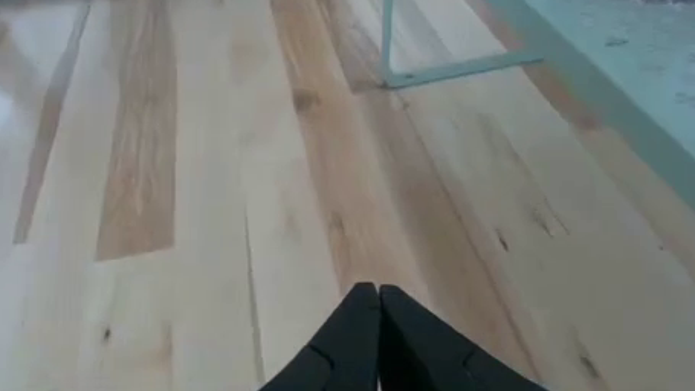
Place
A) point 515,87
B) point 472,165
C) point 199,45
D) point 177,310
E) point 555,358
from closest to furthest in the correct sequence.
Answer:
point 555,358, point 177,310, point 472,165, point 515,87, point 199,45

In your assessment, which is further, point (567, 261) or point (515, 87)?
point (515, 87)

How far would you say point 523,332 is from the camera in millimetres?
238

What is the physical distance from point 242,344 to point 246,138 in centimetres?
15.8

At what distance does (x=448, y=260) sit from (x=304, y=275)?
0.254 ft

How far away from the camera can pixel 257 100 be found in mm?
379

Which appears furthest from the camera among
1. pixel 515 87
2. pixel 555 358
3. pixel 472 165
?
pixel 515 87

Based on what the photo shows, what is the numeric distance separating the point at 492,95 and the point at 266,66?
0.179 m

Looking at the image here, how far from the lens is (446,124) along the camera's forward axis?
1.142ft

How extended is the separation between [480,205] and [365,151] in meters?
0.083

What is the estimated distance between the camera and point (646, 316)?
0.791 ft

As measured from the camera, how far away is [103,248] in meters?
0.283

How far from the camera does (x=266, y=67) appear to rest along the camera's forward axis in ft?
1.343

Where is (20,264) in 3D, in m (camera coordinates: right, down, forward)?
(-0.188, 0.040, 0.277)

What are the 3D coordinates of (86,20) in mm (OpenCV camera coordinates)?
(-254, -170, 484)

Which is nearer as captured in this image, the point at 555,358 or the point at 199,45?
the point at 555,358

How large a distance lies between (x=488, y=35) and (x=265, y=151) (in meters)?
0.218

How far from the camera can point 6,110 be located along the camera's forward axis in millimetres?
385

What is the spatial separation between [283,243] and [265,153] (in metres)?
0.080

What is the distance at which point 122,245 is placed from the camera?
0.934 ft

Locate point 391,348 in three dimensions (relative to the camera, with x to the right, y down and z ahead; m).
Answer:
(0.008, 0.026, 0.084)

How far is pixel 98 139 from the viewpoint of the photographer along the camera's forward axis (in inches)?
13.96

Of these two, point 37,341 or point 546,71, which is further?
point 546,71
